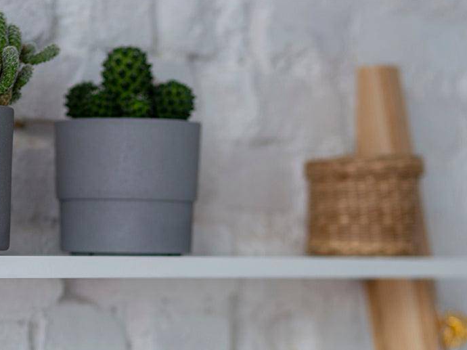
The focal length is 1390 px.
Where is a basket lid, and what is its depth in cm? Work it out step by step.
Position in the image: (364, 167)
Endpoints: (304, 168), (421, 164)
Apparent size = sqrt((421 - 304)^2 + (168 - 164)^2) = 117 px
Real size: about 11.1 cm
Depth = focal length * real size / apparent size = 1390 * 11.1 / 117 = 131.9 cm
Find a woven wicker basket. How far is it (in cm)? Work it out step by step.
Position in the image: (363, 205)
Endpoints: (309, 216), (417, 193)
Apparent size = sqrt((417 - 309)^2 + (216 - 193)^2) = 110 px
Real size: about 10.5 cm
Depth = focal length * real size / apparent size = 1390 * 10.5 / 110 = 132.7 cm
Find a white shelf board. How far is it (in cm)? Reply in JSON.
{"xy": [153, 264], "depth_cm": 113.1}
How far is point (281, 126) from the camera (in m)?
1.388
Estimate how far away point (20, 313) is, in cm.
123.1
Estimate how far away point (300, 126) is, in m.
1.400
